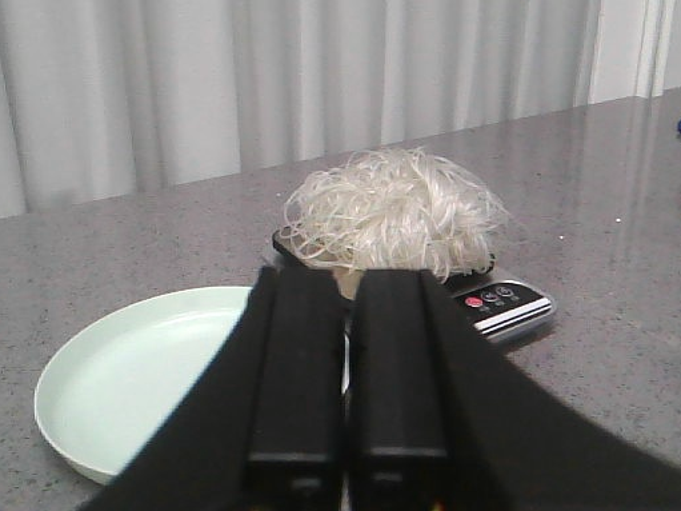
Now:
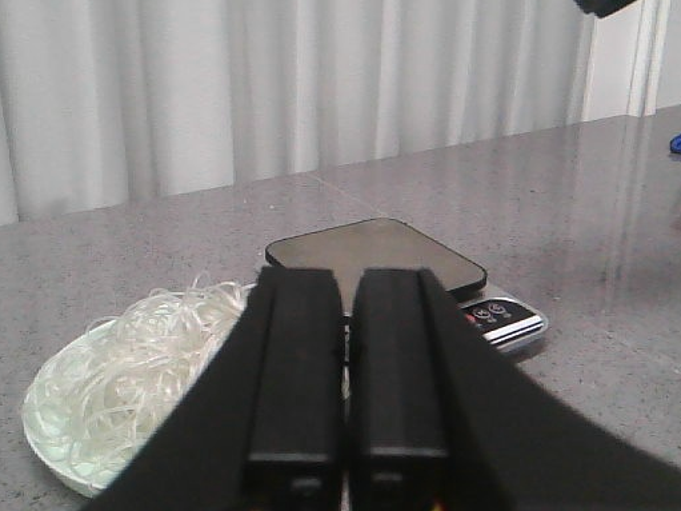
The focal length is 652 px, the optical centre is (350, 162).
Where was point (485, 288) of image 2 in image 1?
[493, 272]
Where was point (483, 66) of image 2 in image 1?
[488, 50]
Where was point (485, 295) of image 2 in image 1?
[493, 279]
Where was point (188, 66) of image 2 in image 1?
[192, 55]
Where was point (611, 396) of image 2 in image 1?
[620, 377]
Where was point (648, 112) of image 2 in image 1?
[656, 93]
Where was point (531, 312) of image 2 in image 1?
[539, 295]
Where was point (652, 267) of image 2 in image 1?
[661, 248]
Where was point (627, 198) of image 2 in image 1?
[635, 180]
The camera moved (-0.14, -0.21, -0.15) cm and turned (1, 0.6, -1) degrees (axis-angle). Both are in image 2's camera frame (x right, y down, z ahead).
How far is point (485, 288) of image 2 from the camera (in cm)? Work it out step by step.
Match in image 1: (493, 272)
Lens distortion: small
With the camera's turn undone = (493, 272) rotated by (-1, -0.6, 1) degrees = (484, 286)
Disparity in y = 286 − 288 = -2 px, too small to triangulate
Estimated depth ≈ 50.7 cm
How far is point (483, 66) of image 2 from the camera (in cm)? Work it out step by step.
Match in image 1: (488, 50)
Lens distortion: small
With the camera's turn undone = (488, 50) rotated by (-1, -0.6, 1) degrees = (482, 64)
Disparity in y = 64 − 66 = -2 px, too small to triangulate
Estimated depth ≈ 101.7 cm
